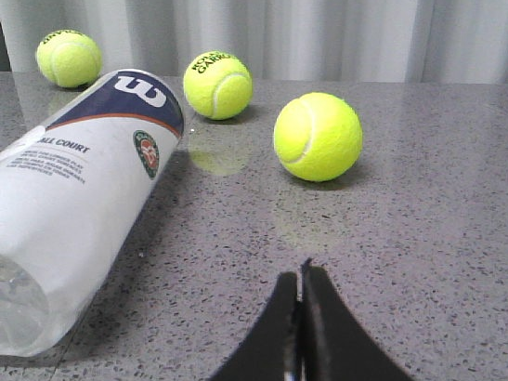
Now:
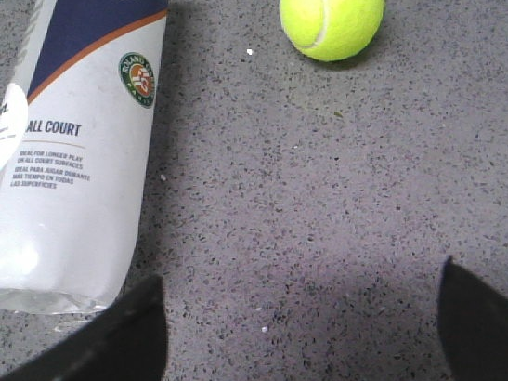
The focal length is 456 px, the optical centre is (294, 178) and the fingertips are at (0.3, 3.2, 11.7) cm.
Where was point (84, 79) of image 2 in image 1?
[103, 127]
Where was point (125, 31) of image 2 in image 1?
[145, 118]
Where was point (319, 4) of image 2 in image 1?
[308, 120]
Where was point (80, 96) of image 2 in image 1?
[95, 134]
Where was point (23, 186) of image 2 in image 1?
[19, 167]
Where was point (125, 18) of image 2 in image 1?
[147, 112]
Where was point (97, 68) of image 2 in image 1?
[116, 125]
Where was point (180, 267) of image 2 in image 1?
[142, 327]
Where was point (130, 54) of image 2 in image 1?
[145, 132]
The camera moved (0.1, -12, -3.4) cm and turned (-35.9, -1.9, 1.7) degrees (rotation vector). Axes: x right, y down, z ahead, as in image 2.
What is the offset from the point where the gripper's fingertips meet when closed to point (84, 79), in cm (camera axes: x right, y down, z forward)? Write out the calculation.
In image 1: (103, 127)
Lens distortion: small
Without the rotation = (103, 127) rotated by (35.9, 1.9, -1.7) degrees = (54, -223)
Parallax in y = -223 - 79 = -302 px
Pixels from centre = -223 - 178 = -401 px
Depth = (focal length * move down - pixels from centre * move ahead) / parallax = (456 * (-12) - (-401) * (-3.4)) / (-302) = (-5472 - 1363.4) / (-302) = -6835.4 / (-302) = 22.6 cm
Right of the camera = (x - centre x) * depth / focal length = (84 - 294) * 22.6 / 456 = -10.4 cm
Down from the camera = (y - centre y) * depth / focal length = (79 - 178) * 22.6 / 456 = -4.9 cm
From the fingertips = (right, down, depth) - fingertips = (-10.4, -4.9, 22.6) - (0.3, 3.2, 11.7) = (-10.7, -8.1, 10.9) cm
Between the fingers? no
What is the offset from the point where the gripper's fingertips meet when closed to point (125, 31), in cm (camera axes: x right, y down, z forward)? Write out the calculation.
In image 1: (145, 118)
Lens distortion: small
Without the rotation = (145, 118) rotated by (35.9, 1.9, -1.7) degrees = (105, -242)
Parallax in y = -242 - 31 = -273 px
Pixels from centre = -242 - 178 = -420 px
Depth = (focal length * move down - pixels from centre * move ahead) / parallax = (456 * (-12) - (-420) * (-3.4)) / (-273) = (-5472 - 1428) / (-273) = -6900 / (-273) = 25.3 cm
Right of the camera ≈ -9.2 cm
Down from the camera ≈ -8.1 cm
From the fingertips = (right, down, depth) - fingertips = (-9.2, -8.1, 25.3) - (0.3, 3.2, 11.7) = (-9.5, -11.3, 13.6) cm
Between the fingers? no
